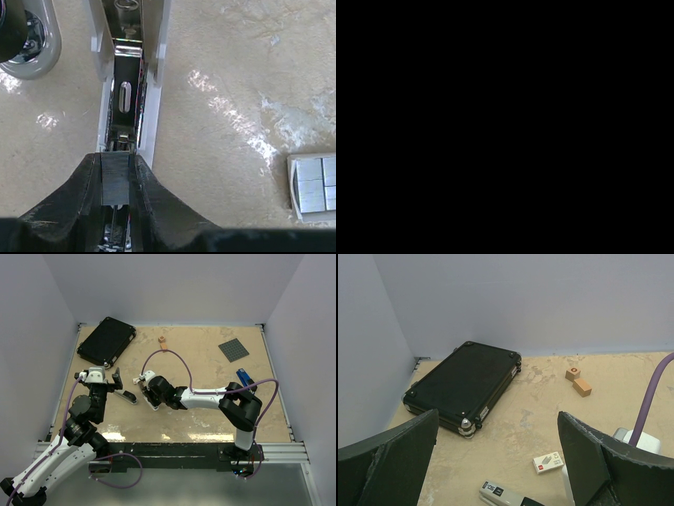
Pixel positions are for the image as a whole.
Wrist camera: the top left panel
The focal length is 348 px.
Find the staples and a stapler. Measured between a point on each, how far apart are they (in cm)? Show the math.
Staples: at (116, 168), depth ≈ 14.7 cm
Stapler: at (127, 36), depth ≈ 12.4 cm
Difference across the image ≈ 5.1 cm
Depth difference = 14.7 - 12.4 = 2.3 cm
Distance = √(difference across the image² + depth difference²) = √(5.1² + 2.3²) = 5.6 cm
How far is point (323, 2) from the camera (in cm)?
17.0
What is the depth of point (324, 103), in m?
0.172
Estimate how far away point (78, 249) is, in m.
0.062
